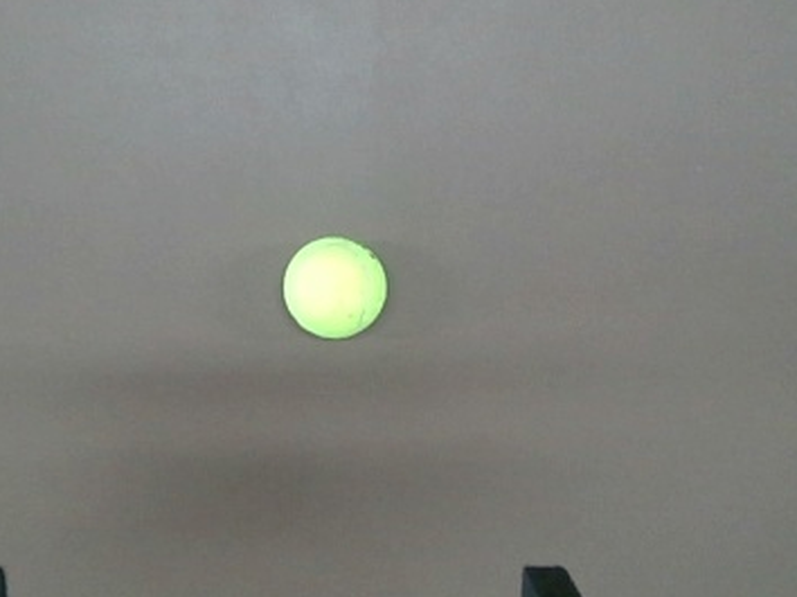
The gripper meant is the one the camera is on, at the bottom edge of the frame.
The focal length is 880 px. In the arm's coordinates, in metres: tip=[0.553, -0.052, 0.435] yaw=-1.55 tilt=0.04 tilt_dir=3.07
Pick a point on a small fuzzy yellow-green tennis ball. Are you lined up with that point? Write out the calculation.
Small fuzzy yellow-green tennis ball: pixel (332, 275)
Going straight down, the gripper lands at: (308, 270)
Gap right in the picture ~ 0.015 m
Gap up in the picture ~ -0.002 m
Picture right, in the arm's axes = (cos(yaw), sin(yaw)) = (cos(-1.55), sin(-1.55)) = (0.021, -1.000)
Picture up, in the arm's axes = (-sin(yaw), cos(yaw)) = (1.000, 0.021)
Move = gap right * picture right + gap up * picture up = 0.015 * (0.021, -1.000) + (-0.002) * (1.000, 0.021) = (-0.002, -0.015) m
Goal = tip + move = (0.553, -0.052) + (-0.002, -0.015) = (0.551, -0.067) m
Length of the move = sqrt((-0.002)**2 + (-0.015)**2) = 0.015 m
Lined up (within 0.02 m)? 0.015 < 0.02, so yes
